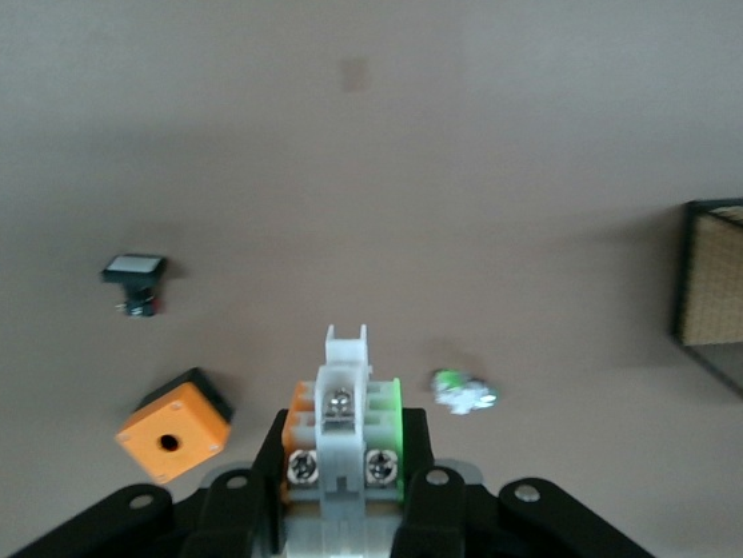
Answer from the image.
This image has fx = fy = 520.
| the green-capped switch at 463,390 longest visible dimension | 68 mm |
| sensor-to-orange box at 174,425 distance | 493 mm |
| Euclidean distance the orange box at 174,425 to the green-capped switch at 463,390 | 288 mm |
